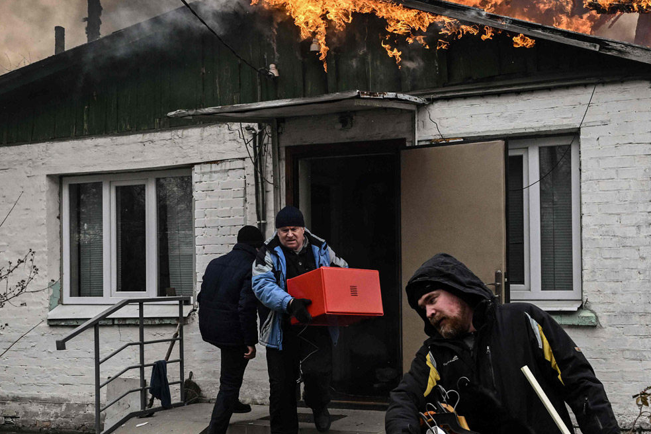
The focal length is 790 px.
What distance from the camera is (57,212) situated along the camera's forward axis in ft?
30.4

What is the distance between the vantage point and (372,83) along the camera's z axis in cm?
777

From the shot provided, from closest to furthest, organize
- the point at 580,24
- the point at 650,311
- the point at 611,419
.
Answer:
the point at 611,419 < the point at 650,311 < the point at 580,24

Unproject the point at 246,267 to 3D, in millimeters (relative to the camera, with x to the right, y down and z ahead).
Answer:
(-641, 414, 6451)

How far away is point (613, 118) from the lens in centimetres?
669

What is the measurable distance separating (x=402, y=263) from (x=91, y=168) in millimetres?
3949

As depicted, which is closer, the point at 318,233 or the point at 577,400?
the point at 577,400

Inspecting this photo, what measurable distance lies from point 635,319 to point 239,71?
15.2 feet

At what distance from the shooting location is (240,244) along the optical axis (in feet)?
21.7

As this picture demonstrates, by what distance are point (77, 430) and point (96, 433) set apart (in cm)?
215

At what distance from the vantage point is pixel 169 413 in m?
7.52

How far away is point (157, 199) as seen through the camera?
884 cm

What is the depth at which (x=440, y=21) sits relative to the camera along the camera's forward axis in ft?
24.0

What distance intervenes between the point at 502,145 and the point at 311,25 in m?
2.34

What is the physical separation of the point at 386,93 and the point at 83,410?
4974mm

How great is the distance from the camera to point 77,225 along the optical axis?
9293 mm

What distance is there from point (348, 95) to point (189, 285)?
3250 millimetres

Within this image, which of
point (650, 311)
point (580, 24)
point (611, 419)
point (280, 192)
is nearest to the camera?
point (611, 419)

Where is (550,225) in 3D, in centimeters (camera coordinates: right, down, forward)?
(204, 8, 710)

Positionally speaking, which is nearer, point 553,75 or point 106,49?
point 553,75

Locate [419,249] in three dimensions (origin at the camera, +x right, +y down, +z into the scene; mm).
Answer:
(836, 287, 7024)

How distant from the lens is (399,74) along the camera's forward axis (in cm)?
763

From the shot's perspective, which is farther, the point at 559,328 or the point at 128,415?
the point at 128,415
